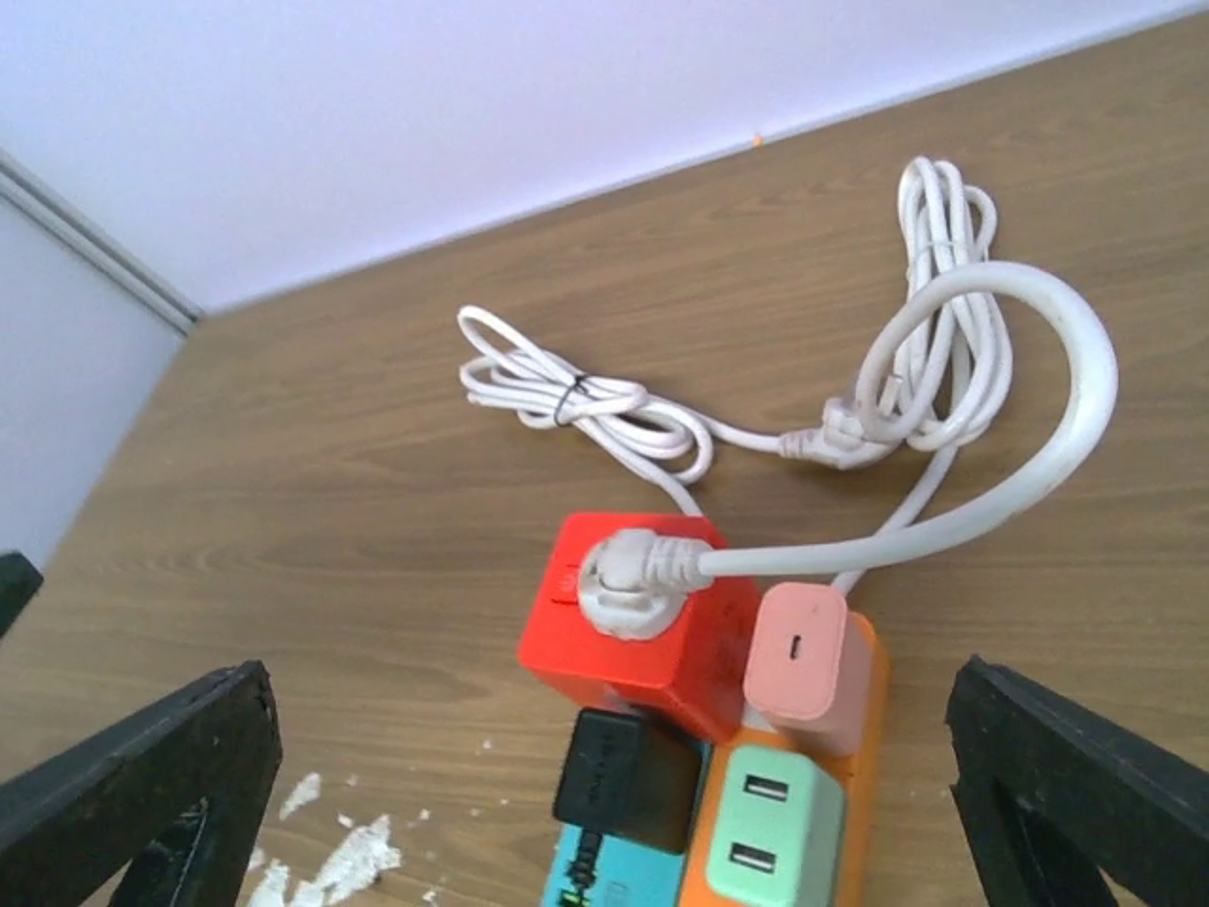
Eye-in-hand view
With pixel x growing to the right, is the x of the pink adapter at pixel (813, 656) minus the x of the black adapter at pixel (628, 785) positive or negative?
Positive
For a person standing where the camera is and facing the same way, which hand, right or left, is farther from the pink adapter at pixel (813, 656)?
Left
